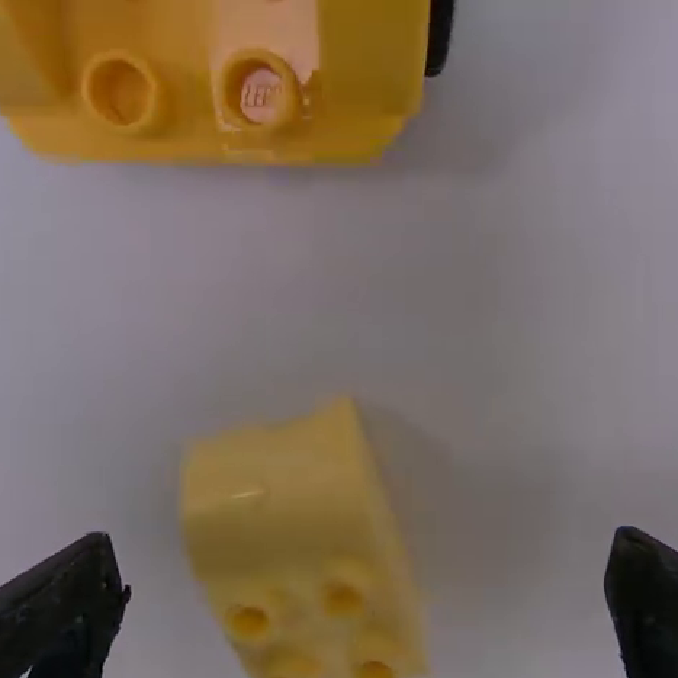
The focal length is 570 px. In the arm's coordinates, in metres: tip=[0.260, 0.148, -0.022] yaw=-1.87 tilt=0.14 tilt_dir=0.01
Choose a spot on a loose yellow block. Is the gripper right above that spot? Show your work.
Loose yellow block: pixel (288, 508)
Spot straight below the gripper: (364, 563)
Gap right in the image ≈ -0.012 m
Gap up in the image ≈ 0.014 m
Image right, in the arm's axes = (cos(yaw), sin(yaw)) = (cos(-1.87), sin(-1.87)) = (-0.295, -0.956)
Image up, in the arm's axes = (-sin(yaw), cos(yaw)) = (0.956, -0.295)
Move = gap right * image right + gap up * image up = -0.012 * (-0.295, -0.956) + 0.014 * (0.956, -0.295) = (0.017, 0.007) m
Target = tip + move = (0.260, 0.148) + (0.017, 0.007) = (0.277, 0.155) m
Length of the move = sqrt(0.017^2 + 0.007^2) = 0.018 m
Lined up (within 0.02 m)? 0.018 < 0.02, so yes
